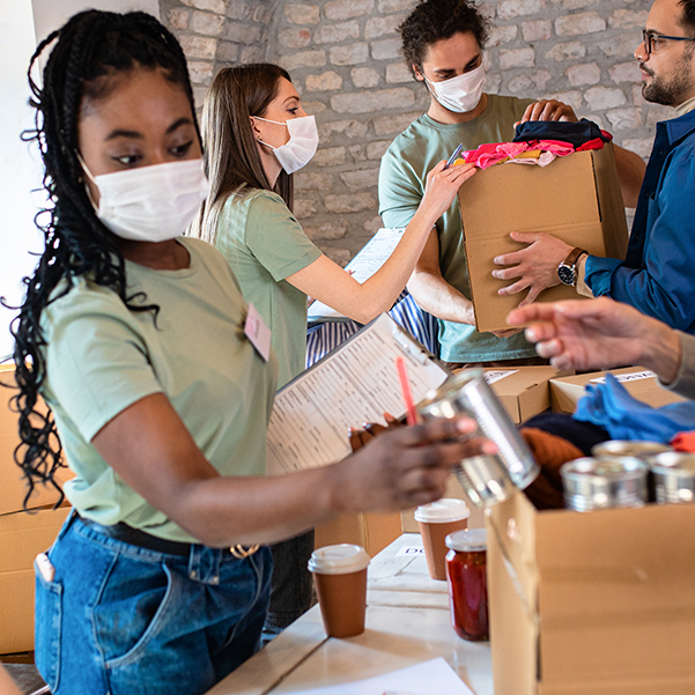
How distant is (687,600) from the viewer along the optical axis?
626 mm

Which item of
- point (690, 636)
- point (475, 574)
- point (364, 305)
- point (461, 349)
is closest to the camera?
point (690, 636)

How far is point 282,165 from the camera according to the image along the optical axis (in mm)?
2199

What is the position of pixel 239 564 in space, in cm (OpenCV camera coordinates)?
(-14, 28, 113)

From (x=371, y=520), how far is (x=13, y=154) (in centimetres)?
173

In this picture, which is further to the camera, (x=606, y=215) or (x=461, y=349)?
(x=461, y=349)

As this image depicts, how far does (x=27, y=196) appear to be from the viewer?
2859 mm

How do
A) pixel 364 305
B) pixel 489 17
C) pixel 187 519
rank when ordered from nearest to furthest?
pixel 187 519 → pixel 364 305 → pixel 489 17

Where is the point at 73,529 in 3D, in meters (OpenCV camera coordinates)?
(-0.35, 0.23, 1.14)

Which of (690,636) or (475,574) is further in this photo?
(475,574)

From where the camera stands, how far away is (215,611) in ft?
3.66

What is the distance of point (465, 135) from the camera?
2.62 m

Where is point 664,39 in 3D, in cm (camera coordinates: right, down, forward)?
(76, -73, 201)

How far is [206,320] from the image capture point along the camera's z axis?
1134 millimetres

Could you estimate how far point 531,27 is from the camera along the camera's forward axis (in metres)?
3.86

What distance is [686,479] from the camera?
0.62 m

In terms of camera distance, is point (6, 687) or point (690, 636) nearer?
point (690, 636)

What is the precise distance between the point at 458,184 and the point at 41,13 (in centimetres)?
163

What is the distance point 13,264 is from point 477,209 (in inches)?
64.1

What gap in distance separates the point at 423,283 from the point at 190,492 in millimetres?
1687

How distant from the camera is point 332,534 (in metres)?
2.08

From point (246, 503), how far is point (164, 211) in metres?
0.44

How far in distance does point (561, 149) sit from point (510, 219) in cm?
20
